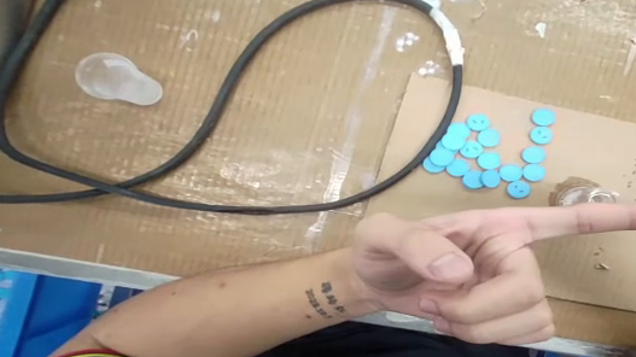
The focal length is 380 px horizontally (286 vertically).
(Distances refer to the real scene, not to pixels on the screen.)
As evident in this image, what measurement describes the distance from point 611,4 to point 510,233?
28.3 centimetres

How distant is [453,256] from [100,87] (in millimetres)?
285

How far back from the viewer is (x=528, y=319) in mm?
120

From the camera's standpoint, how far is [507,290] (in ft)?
0.391

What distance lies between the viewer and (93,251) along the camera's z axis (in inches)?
13.25

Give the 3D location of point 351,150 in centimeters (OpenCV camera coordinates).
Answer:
(2.7, -2.8, 30.0)

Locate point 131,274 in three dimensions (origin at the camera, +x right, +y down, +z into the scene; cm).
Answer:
(-13.8, 10.0, 33.3)

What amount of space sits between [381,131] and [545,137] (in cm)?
12.5

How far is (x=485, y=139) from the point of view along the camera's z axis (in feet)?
0.885

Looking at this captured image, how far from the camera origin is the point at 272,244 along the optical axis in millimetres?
304

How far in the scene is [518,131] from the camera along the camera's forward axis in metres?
0.266

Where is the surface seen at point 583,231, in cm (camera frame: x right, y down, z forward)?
(11.0, 2.8, 13.4)

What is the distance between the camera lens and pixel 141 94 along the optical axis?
315mm

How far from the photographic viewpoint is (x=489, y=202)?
266 millimetres

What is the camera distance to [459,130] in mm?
274
